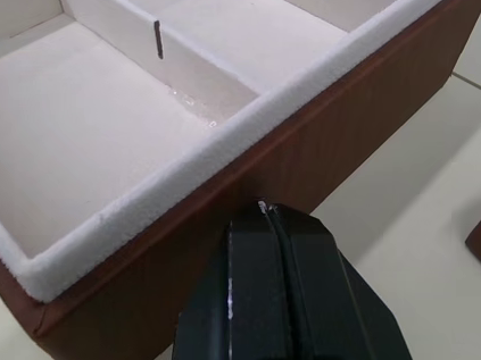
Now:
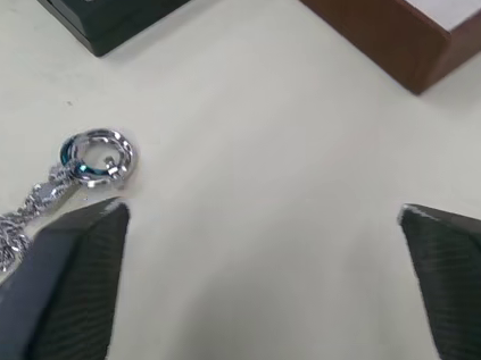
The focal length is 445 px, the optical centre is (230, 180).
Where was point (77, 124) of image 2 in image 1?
out of view
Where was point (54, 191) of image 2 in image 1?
out of view
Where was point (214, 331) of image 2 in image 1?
out of view
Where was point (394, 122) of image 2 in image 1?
out of view
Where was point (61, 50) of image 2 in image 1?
out of view
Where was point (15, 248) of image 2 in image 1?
out of view
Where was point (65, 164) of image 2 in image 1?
out of view
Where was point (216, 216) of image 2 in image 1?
out of view
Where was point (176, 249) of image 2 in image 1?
out of view
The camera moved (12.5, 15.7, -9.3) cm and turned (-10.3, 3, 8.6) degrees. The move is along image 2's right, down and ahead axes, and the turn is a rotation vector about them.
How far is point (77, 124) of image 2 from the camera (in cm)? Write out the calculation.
In image 1: out of view, so can't triangulate
Depth ≈ 15.3 cm
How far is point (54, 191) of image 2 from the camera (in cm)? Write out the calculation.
In image 1: out of view, so can't triangulate
Depth ≈ 13.9 cm
